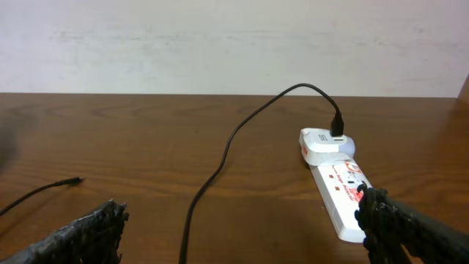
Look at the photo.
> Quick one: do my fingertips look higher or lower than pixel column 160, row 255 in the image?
Higher
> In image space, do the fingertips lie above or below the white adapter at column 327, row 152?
Below
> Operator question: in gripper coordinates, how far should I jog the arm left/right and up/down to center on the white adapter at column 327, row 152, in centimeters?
Right: 12.9 centimeters and down: 9.1 centimeters
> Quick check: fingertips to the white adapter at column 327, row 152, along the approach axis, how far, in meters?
0.212 meters
